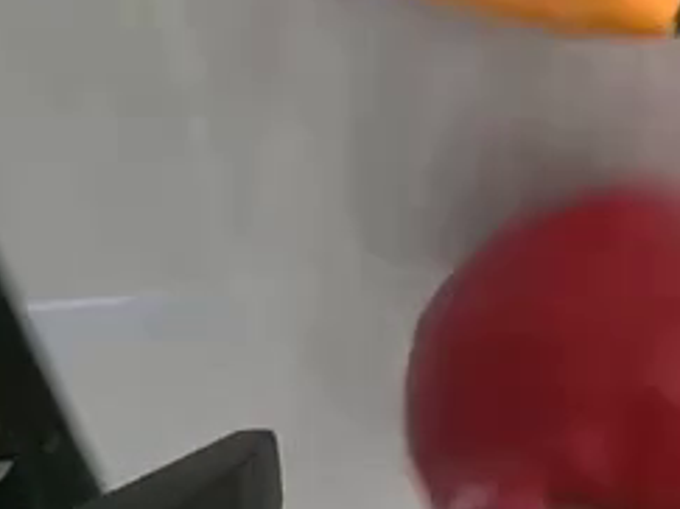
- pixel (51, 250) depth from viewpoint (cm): 18
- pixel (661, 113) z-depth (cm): 14
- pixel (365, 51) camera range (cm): 15
